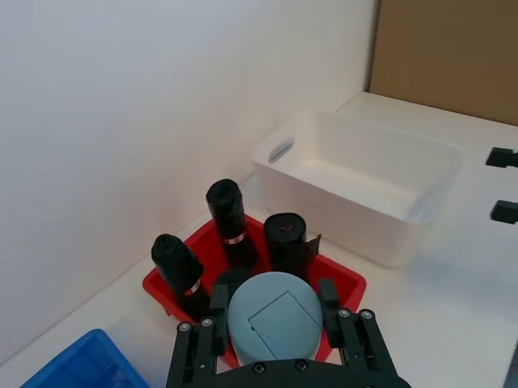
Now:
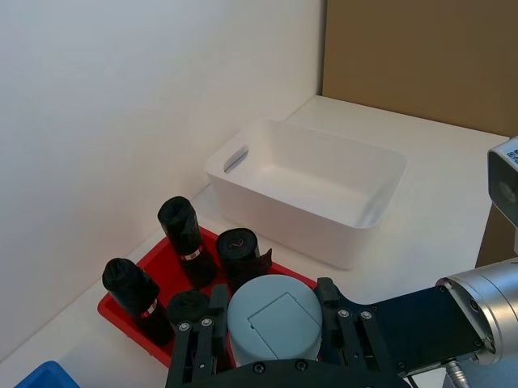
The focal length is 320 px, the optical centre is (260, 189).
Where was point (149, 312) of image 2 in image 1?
[192, 291]
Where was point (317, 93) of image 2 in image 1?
[364, 90]
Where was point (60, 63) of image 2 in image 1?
[123, 46]
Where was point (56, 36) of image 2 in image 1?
[122, 20]
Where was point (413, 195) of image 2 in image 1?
[466, 196]
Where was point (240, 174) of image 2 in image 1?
[284, 165]
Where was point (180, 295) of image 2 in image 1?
[227, 273]
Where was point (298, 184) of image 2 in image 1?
[342, 179]
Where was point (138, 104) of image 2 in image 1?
[191, 90]
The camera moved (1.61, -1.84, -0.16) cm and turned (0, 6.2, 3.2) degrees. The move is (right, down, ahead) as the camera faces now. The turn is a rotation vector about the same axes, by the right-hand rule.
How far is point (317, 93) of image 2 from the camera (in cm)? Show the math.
In image 1: (364, 90)
Lens distortion: small
With the camera's turn undone = (364, 90) rotated by (0, -6.2, -3.2) degrees = (321, 88)
Shift in y = 88 - 93 = -5 px, too small to triangulate
Estimated depth ≈ 97.9 cm
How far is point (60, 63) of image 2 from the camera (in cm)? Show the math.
In image 1: (123, 46)
Lens distortion: small
With the camera's turn undone = (123, 46) rotated by (0, -6.2, -3.2) degrees = (71, 47)
Shift in y = 47 - 63 = -16 px
Pixels from centre = 47 - 189 = -142 px
Depth = (focal length · move down - pixels from centre · move ahead) / shift = (320 · (-1.84) - (-142) · (-0.16)) / (-16) = (-588.8 - 22.72) / (-16) = -611.52 / (-16) = 38.2 cm
